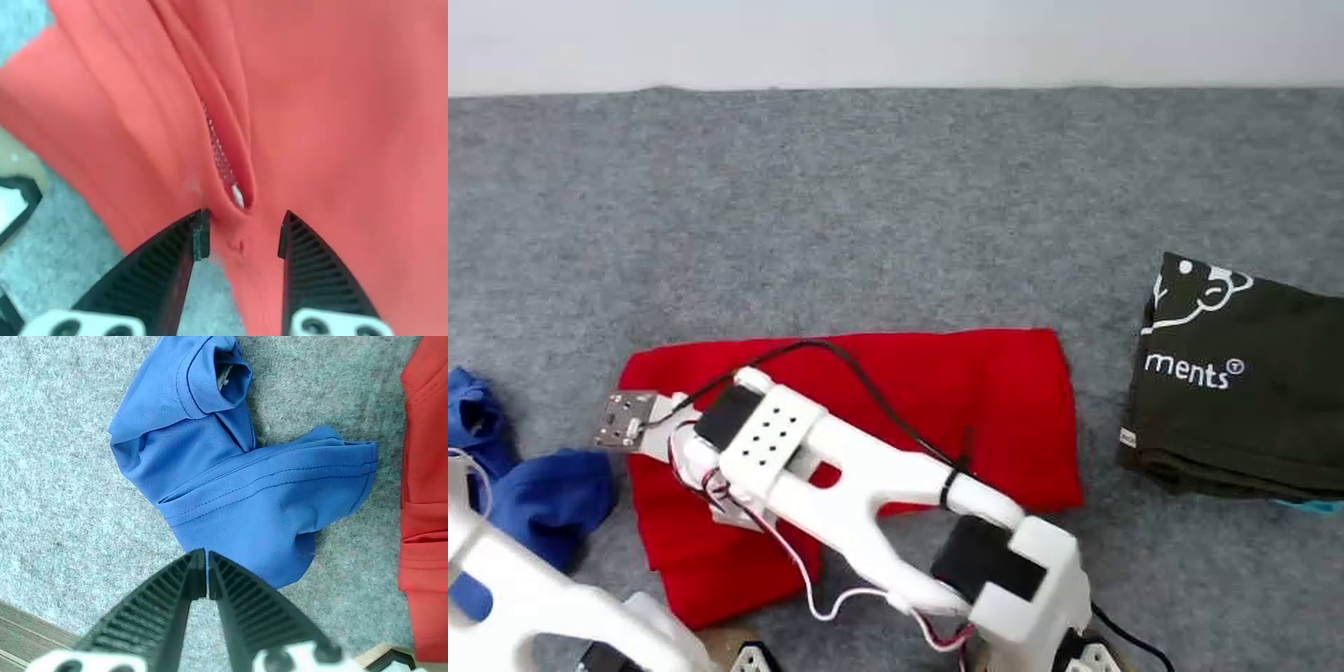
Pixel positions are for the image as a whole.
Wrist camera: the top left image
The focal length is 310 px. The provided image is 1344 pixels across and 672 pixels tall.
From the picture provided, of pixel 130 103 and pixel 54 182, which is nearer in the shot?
pixel 130 103

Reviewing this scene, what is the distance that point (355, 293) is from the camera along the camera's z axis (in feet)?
0.280

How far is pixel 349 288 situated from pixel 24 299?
187mm

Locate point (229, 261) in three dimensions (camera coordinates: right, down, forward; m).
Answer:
(-0.001, 0.049, 0.164)

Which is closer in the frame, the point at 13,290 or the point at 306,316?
the point at 306,316

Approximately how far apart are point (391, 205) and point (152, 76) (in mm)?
127

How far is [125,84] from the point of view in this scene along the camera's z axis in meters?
0.125

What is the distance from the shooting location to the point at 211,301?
0.187m

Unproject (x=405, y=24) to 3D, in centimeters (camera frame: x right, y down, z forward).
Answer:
(7.1, -5.8, 12.9)

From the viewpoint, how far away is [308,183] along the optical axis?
5.92 inches

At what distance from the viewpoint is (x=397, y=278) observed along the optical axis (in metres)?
0.170

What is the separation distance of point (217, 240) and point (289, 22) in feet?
0.336

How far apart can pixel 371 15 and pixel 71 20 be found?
0.115 metres

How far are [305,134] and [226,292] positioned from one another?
0.103m

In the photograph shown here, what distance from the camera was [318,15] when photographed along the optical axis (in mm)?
121

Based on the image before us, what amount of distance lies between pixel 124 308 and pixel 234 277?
9.9 cm

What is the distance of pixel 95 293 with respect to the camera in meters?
0.082

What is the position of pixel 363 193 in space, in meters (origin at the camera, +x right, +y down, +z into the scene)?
(0.064, 0.012, 0.154)

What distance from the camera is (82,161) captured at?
0.139 metres

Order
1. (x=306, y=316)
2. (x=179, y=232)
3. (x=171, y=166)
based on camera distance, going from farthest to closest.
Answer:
(x=171, y=166), (x=179, y=232), (x=306, y=316)

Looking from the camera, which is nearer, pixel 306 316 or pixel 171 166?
pixel 306 316

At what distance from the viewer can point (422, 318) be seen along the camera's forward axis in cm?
18.2

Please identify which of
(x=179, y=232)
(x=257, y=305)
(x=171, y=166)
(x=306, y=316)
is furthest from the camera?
(x=257, y=305)
